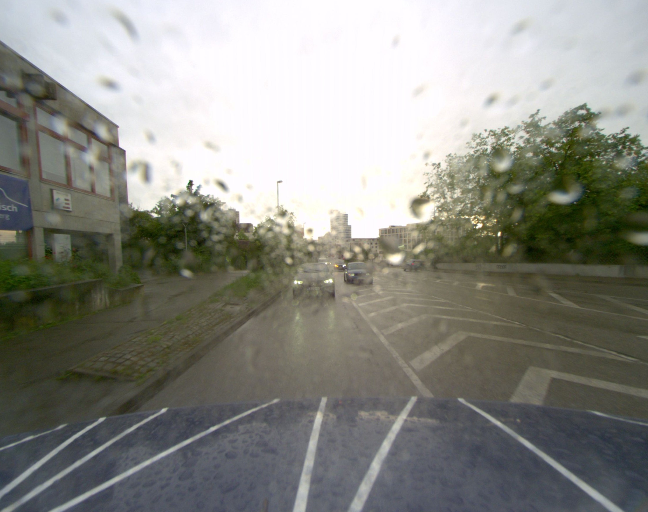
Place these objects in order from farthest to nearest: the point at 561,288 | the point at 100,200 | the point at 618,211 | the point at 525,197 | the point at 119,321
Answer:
the point at 525,197 > the point at 618,211 > the point at 561,288 > the point at 100,200 > the point at 119,321

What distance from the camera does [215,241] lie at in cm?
2477

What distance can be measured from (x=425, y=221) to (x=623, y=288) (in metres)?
26.3

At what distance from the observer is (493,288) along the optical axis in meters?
13.3

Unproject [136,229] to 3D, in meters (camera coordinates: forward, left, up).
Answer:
(28.47, 19.92, 2.74)

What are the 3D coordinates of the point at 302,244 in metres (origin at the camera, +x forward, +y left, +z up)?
(66.69, 5.34, 2.68)

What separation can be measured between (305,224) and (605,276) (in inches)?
1958

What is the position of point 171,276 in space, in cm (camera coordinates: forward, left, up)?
(1995, 1145, -158)

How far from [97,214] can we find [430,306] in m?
13.5

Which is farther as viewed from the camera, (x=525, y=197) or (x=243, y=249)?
(x=243, y=249)

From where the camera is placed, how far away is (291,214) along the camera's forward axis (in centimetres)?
6782

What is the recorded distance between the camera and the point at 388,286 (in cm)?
1644

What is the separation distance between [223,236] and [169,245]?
6077 mm

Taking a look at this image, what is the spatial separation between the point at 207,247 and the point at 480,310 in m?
21.3

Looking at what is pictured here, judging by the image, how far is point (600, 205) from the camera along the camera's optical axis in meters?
18.1

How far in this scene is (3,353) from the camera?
14.7ft

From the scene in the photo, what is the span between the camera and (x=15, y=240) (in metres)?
7.85

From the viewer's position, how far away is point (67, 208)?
939 cm

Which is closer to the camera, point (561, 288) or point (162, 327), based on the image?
point (162, 327)

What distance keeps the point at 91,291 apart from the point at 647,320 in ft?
45.8

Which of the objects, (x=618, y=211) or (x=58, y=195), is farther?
(x=618, y=211)

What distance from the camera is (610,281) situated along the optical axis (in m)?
14.0

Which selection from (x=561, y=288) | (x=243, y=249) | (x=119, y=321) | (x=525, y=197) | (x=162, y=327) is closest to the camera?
(x=162, y=327)
